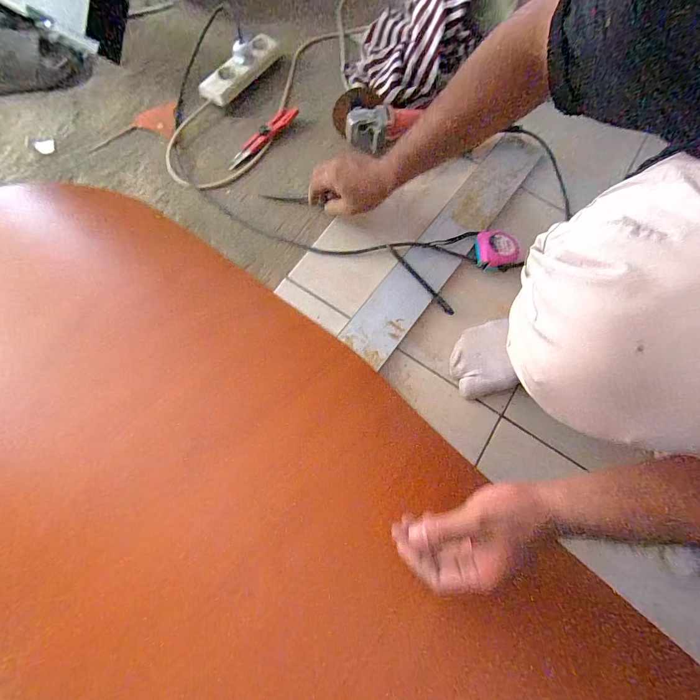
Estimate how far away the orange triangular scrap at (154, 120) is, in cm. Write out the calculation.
Opposite edges: (131, 124), (175, 124)
Actual size ≈ 8.4 cm
Apparent size = 175 − 131 = 44 px
Focal length ≈ 360 px
Depth = focal length × actual size / apparent size = 360 × 8.4 / 44 = 68.7 cm
